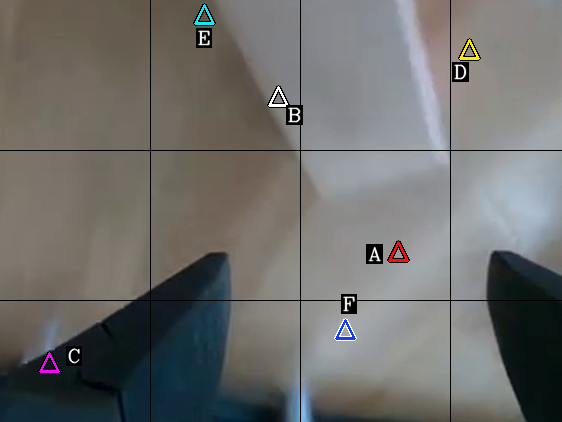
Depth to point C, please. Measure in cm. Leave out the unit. 6.7
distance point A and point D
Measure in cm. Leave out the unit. 7.5
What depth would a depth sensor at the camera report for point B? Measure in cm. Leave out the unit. 10.8
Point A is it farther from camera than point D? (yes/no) yes
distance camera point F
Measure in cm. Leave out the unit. 21.3
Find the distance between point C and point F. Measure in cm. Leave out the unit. 15.8
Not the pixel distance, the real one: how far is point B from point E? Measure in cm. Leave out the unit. 2.2
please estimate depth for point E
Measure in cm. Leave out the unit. 10.9
